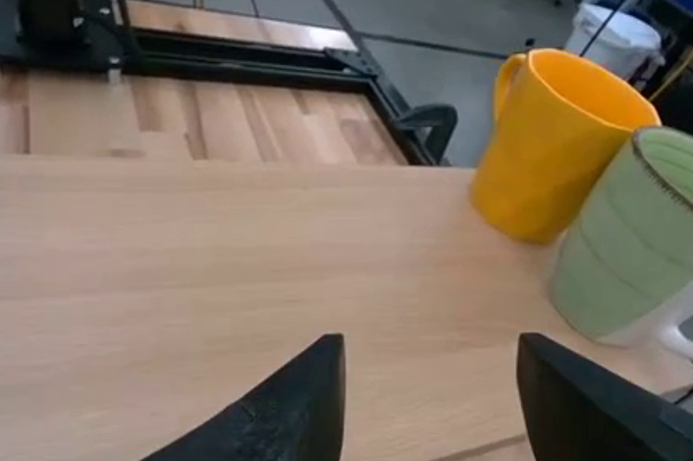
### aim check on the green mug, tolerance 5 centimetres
Nope

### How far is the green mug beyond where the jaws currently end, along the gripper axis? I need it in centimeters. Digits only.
14.1

